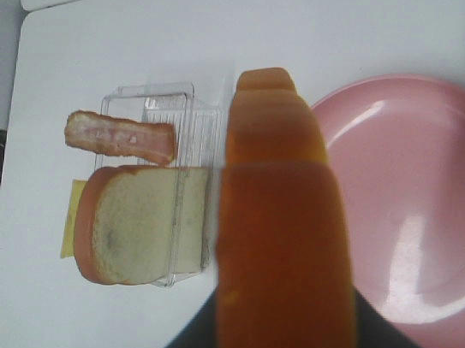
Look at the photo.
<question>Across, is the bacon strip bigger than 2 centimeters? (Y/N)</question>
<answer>Y</answer>
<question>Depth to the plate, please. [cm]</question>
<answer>roughly 30.3 centimeters</answer>
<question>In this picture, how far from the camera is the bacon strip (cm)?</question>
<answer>roughly 45.3 centimeters</answer>
